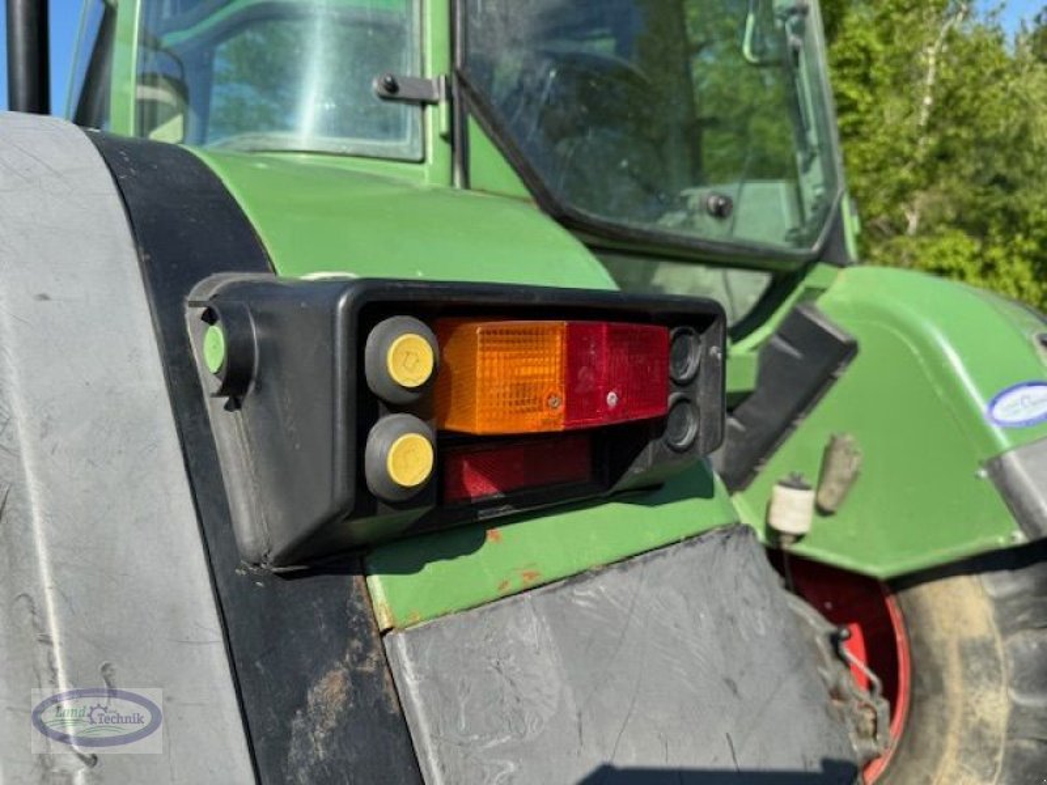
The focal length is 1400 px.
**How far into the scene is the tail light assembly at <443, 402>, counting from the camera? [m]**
From the lens, the tail light assembly at <443, 402> is about 1.27 meters away.

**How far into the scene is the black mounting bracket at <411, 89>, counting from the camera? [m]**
From the lens, the black mounting bracket at <411, 89> is about 1.78 meters away.

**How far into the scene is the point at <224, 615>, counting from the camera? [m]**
From the lens, the point at <224, 615> is about 1.19 meters away.

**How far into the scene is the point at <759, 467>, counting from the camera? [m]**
From the lens, the point at <759, 467> is about 2.35 meters away.

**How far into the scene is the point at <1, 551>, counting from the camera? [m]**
From the lens, the point at <1, 551> is about 1.13 meters away.

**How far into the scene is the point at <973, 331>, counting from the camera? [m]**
From the lens, the point at <973, 331> is about 2.17 meters away.

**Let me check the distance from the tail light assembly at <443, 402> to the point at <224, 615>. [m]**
The vector from the tail light assembly at <443, 402> to the point at <224, 615> has a length of 0.27 meters.

